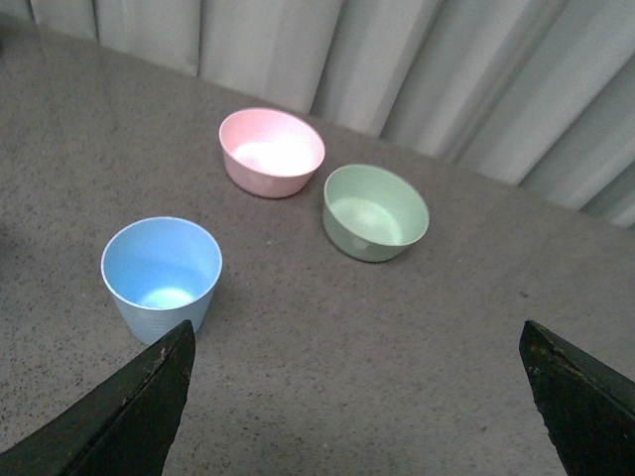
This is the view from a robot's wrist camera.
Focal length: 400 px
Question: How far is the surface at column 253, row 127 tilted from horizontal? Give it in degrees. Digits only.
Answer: 66

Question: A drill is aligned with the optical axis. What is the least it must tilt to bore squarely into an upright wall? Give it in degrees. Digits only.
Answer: 46

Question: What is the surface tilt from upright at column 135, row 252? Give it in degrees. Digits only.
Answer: 8

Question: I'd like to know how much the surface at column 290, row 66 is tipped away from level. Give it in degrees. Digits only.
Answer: 86

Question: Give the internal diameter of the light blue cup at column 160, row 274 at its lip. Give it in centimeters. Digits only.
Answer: 7.2

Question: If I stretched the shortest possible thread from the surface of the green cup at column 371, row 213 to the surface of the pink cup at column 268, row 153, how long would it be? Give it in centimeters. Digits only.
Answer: 1.8

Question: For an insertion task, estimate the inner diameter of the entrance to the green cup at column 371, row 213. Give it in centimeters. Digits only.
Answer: 10.9

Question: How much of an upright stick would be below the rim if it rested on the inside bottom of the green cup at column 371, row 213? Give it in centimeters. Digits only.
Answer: 4.5

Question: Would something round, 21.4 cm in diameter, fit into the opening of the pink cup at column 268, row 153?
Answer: no

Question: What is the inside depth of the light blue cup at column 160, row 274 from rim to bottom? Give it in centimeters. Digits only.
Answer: 7.7

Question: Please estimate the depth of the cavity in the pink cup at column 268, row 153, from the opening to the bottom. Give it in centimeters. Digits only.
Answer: 4.4

